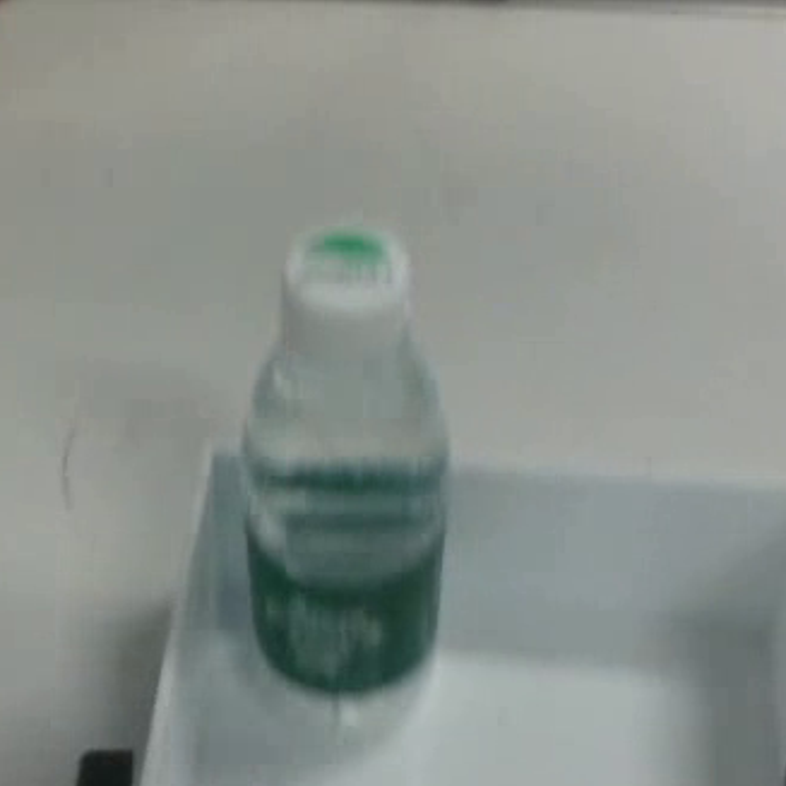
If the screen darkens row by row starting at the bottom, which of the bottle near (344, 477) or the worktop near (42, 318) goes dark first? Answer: the bottle
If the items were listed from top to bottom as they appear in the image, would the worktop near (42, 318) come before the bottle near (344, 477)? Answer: yes
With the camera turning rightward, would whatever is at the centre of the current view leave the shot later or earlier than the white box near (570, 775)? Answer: earlier
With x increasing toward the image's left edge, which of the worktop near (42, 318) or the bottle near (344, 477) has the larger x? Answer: the worktop
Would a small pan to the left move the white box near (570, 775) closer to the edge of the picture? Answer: yes
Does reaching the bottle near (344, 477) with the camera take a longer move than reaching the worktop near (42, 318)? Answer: no
